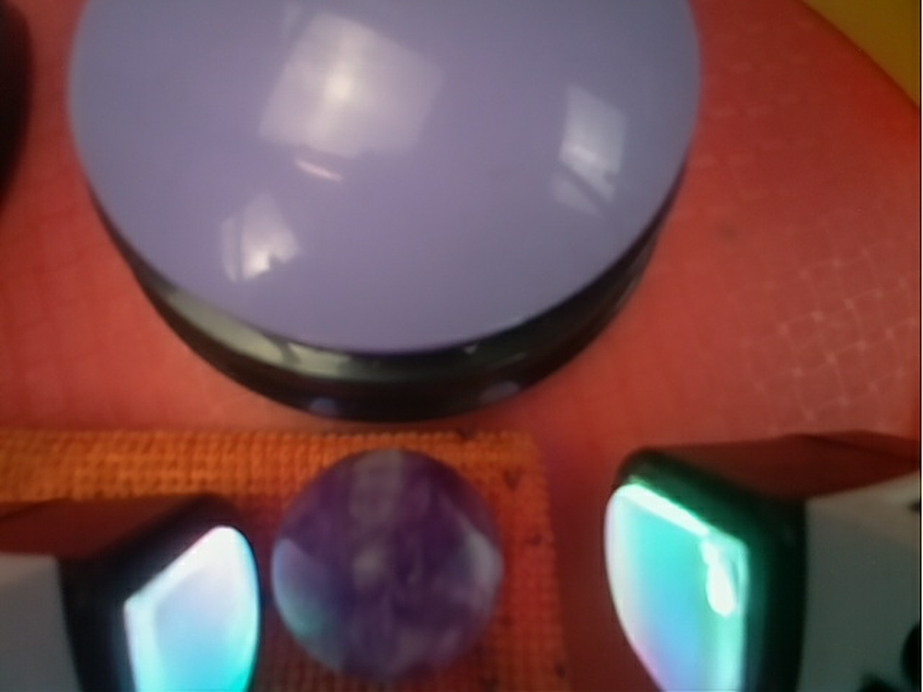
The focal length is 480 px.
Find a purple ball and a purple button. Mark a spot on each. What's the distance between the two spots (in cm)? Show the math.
Purple ball: pixel (385, 564), depth: about 4.4 cm
Purple button: pixel (382, 173), depth: about 4.4 cm
Difference in the image plane: about 3.7 cm
Depth difference = 4.4 - 4.4 = 0.0 cm
Straight-line distance = sqrt(difference in the image plane^2 + depth difference^2) = sqrt(3.7^2 + 0.0^2) = 3.7 cm
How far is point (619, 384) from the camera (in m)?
0.08
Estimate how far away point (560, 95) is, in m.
0.04
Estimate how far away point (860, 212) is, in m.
0.09
